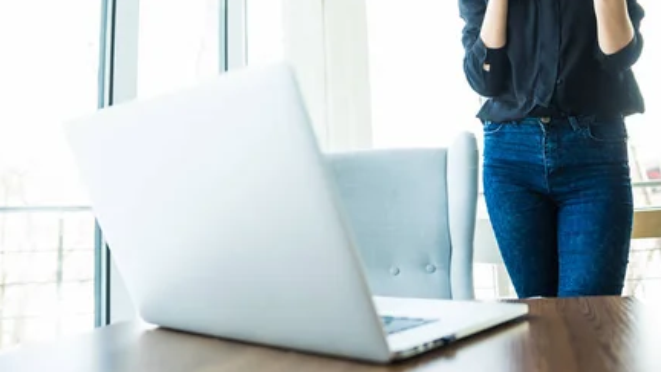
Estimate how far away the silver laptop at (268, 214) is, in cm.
49.4
